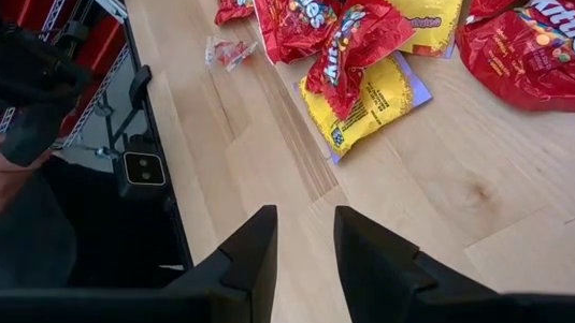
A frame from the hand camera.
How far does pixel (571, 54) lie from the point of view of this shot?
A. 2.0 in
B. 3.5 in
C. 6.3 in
C
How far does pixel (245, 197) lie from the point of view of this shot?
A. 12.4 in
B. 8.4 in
A
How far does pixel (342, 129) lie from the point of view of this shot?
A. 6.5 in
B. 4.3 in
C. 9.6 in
C
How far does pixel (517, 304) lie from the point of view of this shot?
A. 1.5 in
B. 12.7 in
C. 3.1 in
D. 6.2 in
A
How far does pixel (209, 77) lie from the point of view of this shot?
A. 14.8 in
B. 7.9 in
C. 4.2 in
A
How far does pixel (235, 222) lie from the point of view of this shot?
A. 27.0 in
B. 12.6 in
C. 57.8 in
B
